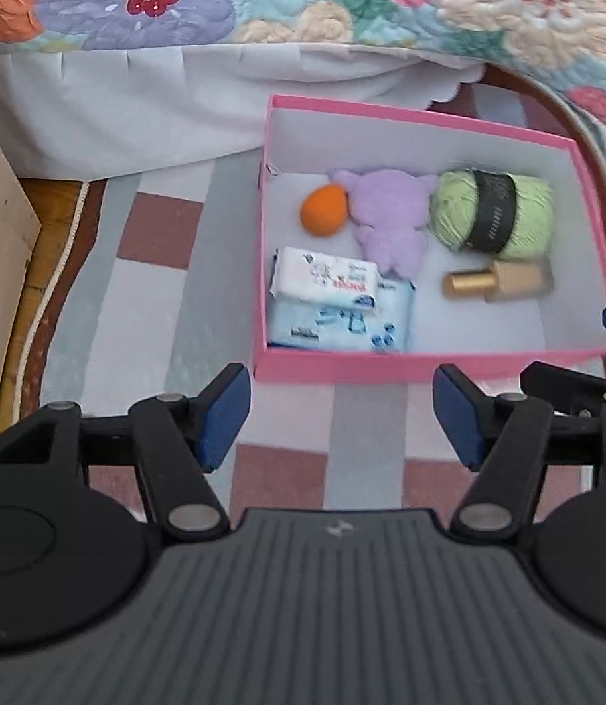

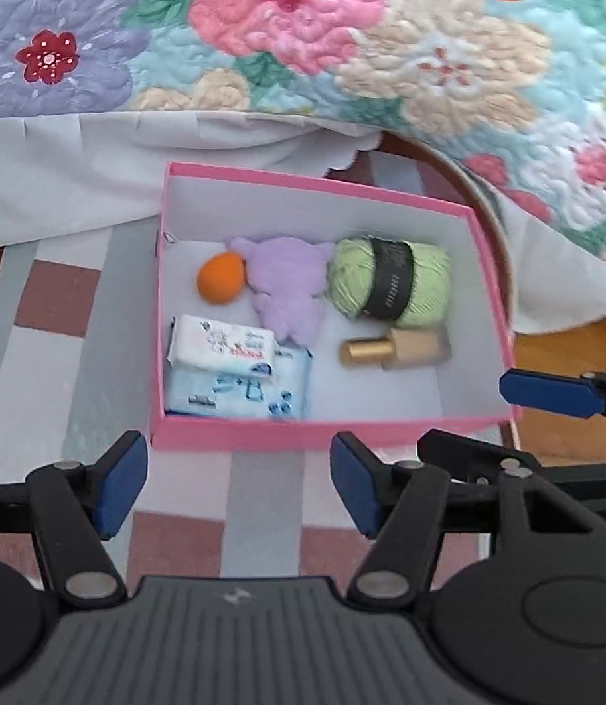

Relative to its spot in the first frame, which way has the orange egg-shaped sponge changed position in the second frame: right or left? left
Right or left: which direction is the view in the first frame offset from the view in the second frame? left
